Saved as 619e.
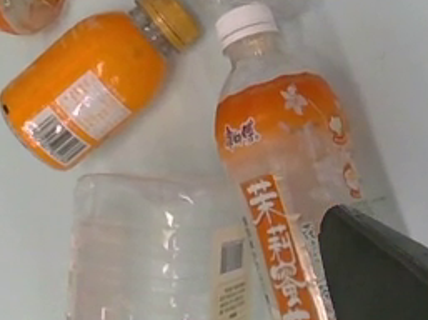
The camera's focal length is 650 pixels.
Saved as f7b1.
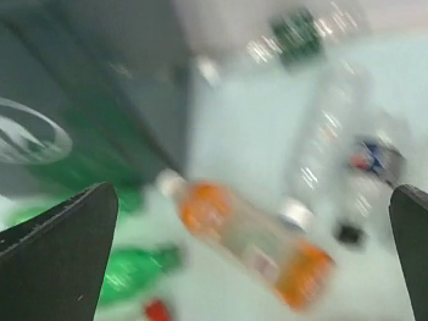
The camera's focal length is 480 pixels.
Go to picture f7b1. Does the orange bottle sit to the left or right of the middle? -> Right
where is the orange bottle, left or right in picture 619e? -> Left
